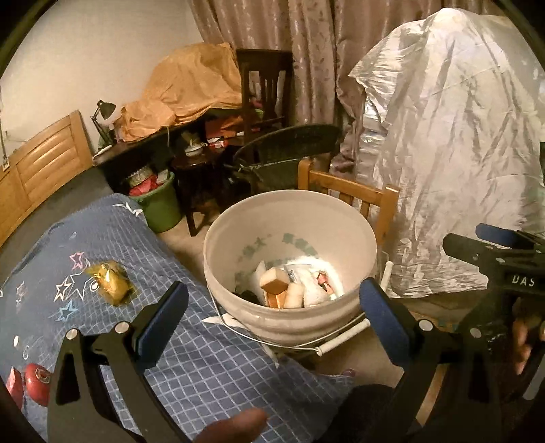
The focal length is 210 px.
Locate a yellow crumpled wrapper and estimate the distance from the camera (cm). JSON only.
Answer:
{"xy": [111, 281], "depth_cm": 23.3}

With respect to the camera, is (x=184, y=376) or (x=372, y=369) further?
(x=372, y=369)

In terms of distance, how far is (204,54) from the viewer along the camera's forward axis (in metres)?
1.058

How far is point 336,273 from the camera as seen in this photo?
41.1 centimetres

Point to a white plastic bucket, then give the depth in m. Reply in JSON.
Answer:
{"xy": [354, 239], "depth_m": 0.332}

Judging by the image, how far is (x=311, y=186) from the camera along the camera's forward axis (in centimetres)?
52.1

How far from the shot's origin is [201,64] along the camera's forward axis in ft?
3.425

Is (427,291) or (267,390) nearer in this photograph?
(267,390)

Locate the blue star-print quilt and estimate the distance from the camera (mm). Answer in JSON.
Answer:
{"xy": [204, 368], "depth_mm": 168}

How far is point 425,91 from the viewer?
283 millimetres

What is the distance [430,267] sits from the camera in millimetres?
462

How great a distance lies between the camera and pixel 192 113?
111.3 centimetres

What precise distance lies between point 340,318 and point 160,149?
1.357 metres

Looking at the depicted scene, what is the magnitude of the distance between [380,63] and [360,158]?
1.388 ft

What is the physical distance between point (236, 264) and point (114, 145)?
1569 mm

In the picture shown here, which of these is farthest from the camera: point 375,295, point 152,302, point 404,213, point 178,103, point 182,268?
point 178,103

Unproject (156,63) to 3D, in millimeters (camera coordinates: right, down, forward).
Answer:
(-1095, -1492, 1261)

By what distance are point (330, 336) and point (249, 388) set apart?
0.374ft

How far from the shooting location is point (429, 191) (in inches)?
15.12

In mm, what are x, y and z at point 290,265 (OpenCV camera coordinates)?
(34, 88, 449)
